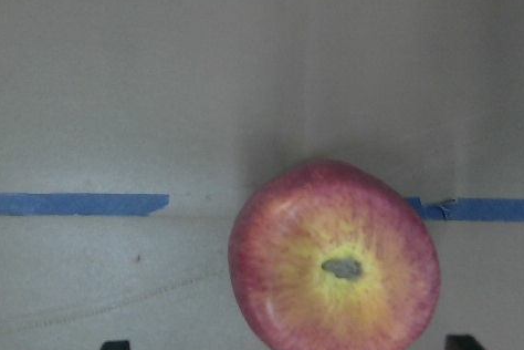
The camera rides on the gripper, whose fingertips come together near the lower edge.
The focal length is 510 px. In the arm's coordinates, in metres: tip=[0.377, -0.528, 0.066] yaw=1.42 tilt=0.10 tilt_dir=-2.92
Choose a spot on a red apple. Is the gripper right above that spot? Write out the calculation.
Red apple: pixel (333, 266)
Spot straight below the gripper: (283, 339)
Offset right in the picture ~ 0.017 m
Offset up in the picture ~ 0.024 m
Picture right, in the arm's axes = (cos(yaw), sin(yaw)) = (cos(1.42), sin(1.42)) = (0.150, 0.989)
Picture up, in the arm's axes = (-sin(yaw), cos(yaw)) = (-0.989, 0.150)
Move = offset right * picture right + offset up * picture up = 0.017 * (0.150, 0.989) + 0.024 * (-0.989, 0.150) = (-0.021, 0.020) m
Goal = tip + move = (0.377, -0.528) + (-0.021, 0.020) = (0.356, -0.508) m
Distance to move = sqrt((-0.021)**2 + 0.020**2) = 0.029 m
Lined up (within 0.02 m)? 0.029 >= 0.02, so no
